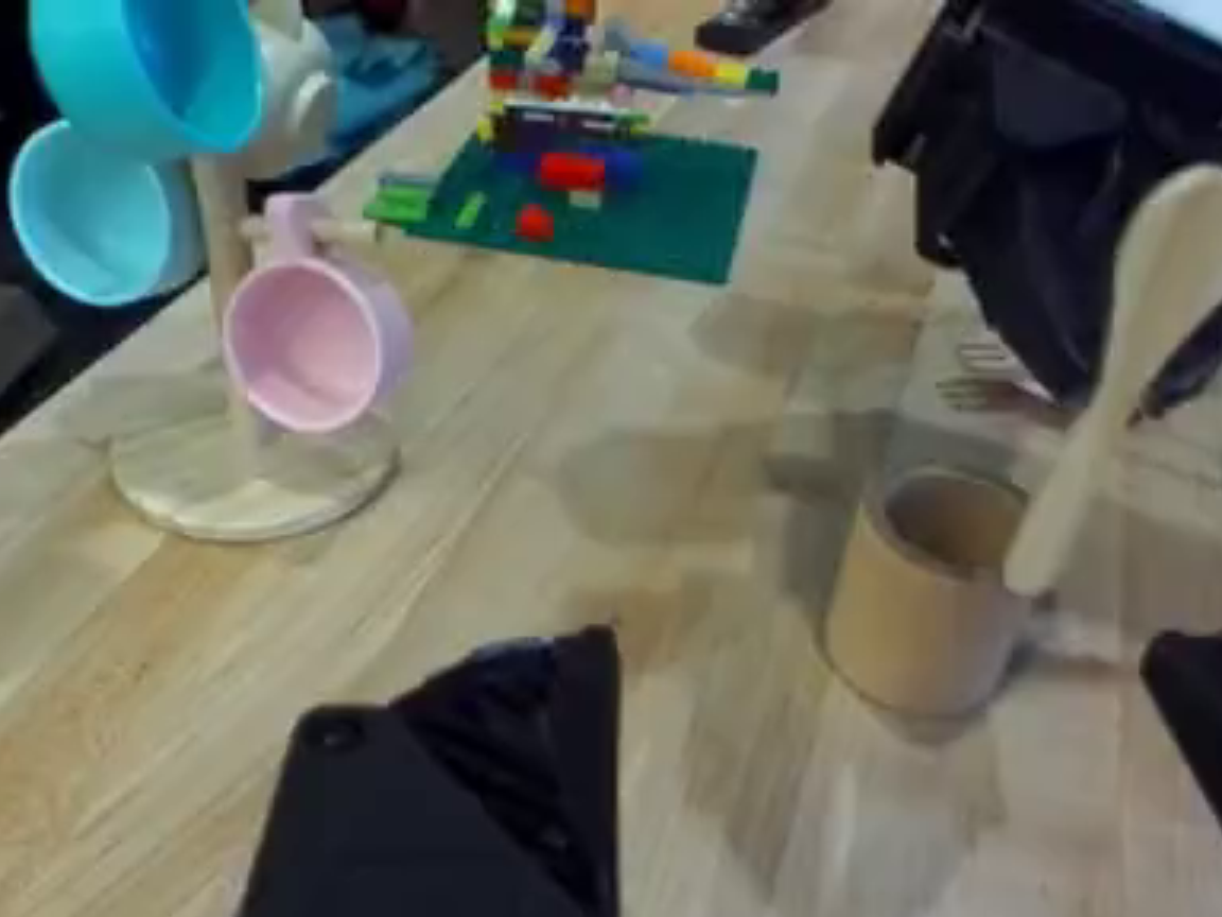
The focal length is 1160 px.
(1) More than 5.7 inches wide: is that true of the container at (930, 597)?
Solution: no
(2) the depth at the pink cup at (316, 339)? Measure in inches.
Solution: The camera is 14.9 inches from the pink cup at (316, 339).
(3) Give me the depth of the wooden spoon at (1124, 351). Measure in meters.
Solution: That's 0.263 meters.
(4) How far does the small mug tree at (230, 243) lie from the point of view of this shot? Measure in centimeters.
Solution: It's 36.8 centimeters away.
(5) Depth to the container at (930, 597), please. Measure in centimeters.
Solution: Roughly 33.5 centimeters from the viewpoint.
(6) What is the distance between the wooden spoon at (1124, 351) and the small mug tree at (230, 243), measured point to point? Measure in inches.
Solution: Roughly 10.5 inches in a straight line.
